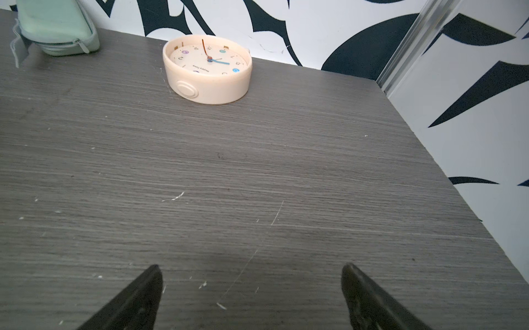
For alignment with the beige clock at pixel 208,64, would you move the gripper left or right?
Left.
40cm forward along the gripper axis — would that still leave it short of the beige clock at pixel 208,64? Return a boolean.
False
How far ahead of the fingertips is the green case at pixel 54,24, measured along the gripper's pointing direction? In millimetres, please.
237mm.
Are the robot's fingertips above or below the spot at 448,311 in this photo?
Above.
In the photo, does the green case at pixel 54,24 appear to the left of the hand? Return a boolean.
True
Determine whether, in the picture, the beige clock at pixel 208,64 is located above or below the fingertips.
Above.
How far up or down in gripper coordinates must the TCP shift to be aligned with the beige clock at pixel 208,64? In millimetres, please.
Up 88mm.
